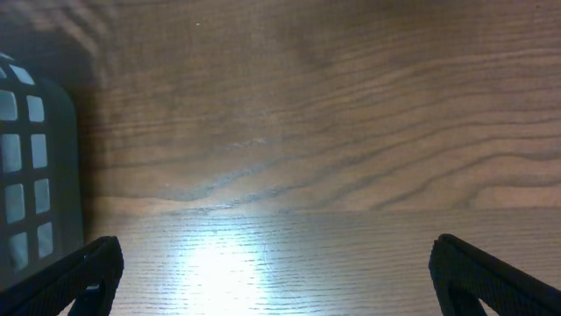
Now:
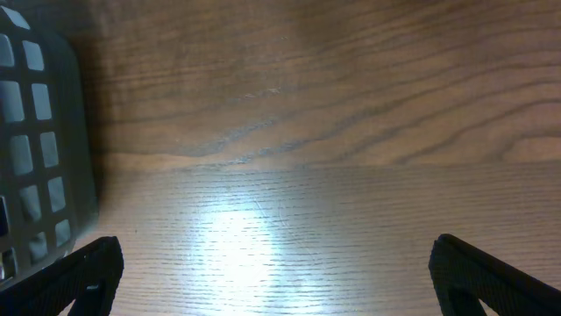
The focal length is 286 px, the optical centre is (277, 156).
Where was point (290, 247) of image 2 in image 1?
[275, 291]
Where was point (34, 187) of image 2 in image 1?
[24, 234]
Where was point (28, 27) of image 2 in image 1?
[32, 83]
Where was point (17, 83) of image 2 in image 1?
[17, 135]
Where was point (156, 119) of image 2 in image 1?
[147, 165]
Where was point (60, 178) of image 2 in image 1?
[49, 224]
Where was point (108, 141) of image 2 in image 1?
[99, 185]
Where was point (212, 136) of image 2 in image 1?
[201, 182]
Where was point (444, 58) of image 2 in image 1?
[412, 115]
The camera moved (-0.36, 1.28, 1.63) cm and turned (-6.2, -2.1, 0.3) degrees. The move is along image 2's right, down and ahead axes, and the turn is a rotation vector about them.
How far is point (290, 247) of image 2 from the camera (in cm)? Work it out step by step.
Match in image 1: (275, 291)
Lens distortion: small
With the camera's turn undone = (275, 291) rotated by (6.2, 2.1, -0.3) degrees = (286, 255)
Parallax in y = 255 - 247 = 8 px, too small to triangulate
Depth by eye ~ 25.4 cm
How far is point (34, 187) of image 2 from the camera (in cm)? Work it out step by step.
Match in image 1: (24, 234)
Lens distortion: small
With the camera's turn undone = (24, 234) rotated by (6.2, 2.1, -0.3) degrees = (48, 201)
Parallax in x = 48 - 34 = 14 px
Pixels from centre = 48 - 277 = -229 px
Depth = (focal length * move right - pixels from centre * move ahead) / parallax = (286 * (-0.36) - (-229) * 1.63) / 14 = (-102.96 - (-373.27)) / 14 = 270.31 / 14 = 19.3 cm
